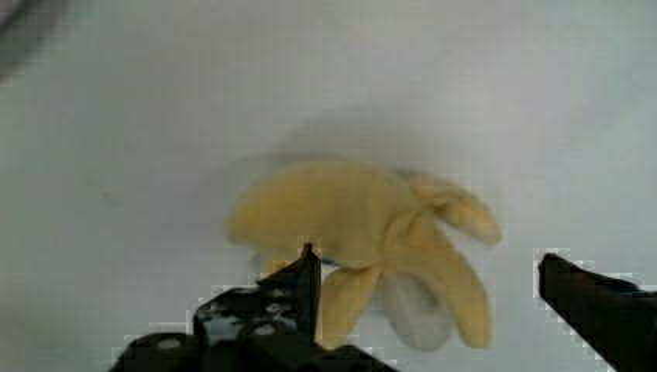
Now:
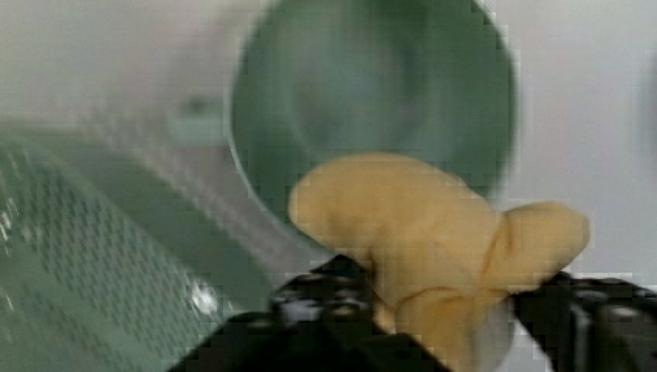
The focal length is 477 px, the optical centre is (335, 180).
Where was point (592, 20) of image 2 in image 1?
out of view
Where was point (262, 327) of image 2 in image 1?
on the gripper
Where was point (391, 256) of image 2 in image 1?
moved
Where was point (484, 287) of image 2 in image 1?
moved
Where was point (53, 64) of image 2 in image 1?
out of view
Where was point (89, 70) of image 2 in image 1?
out of view
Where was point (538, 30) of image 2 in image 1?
out of view
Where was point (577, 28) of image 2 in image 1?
out of view
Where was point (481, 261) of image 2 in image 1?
moved
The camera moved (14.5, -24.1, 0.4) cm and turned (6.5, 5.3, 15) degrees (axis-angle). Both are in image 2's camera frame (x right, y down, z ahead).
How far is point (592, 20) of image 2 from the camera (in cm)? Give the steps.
In image 1: out of view, so can't triangulate
Depth ≈ 29.6 cm
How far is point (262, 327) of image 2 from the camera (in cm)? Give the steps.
In image 1: it moves with the camera, so can't triangulate
Depth ≈ 10.2 cm
